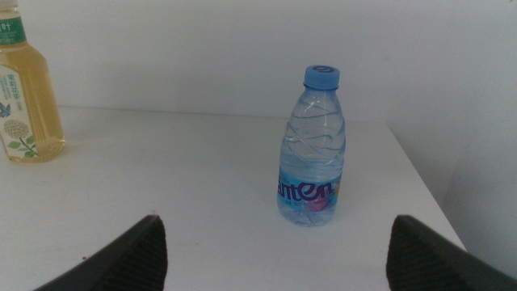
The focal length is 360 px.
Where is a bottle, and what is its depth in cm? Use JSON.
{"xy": [313, 142], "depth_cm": 35.0}
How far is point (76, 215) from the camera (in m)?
0.40
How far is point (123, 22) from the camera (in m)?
0.57
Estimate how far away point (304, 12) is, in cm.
56.0
